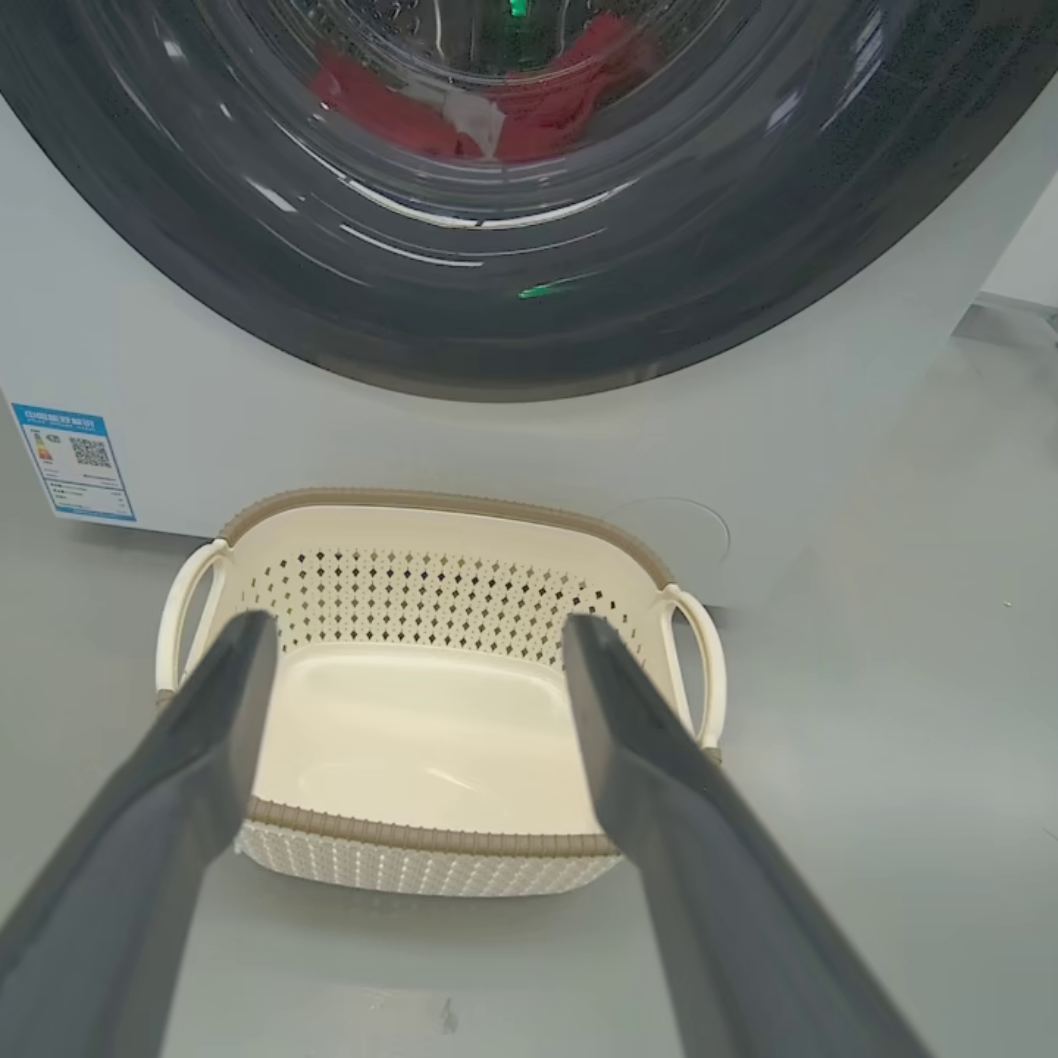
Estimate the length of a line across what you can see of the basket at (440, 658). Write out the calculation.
Physical size ≈ 24.4 cm
Edge pixels: (423, 894), (453, 497)
Size in pixels = sqrt((453 - 423)^2 + (894 - 497)^2) = 398 px
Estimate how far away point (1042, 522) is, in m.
0.78
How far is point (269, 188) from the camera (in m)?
0.35
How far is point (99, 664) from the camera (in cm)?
53.0
